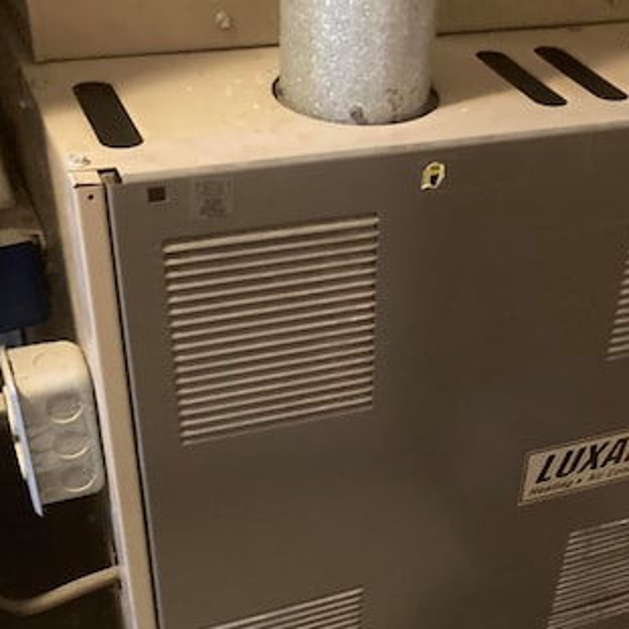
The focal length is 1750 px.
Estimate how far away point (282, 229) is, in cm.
127.2
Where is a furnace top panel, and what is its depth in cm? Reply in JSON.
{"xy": [470, 100], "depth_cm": 135.3}
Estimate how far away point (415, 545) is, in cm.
150.6
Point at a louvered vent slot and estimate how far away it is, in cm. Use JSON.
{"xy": [272, 324], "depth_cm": 131.0}
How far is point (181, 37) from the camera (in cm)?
137.0
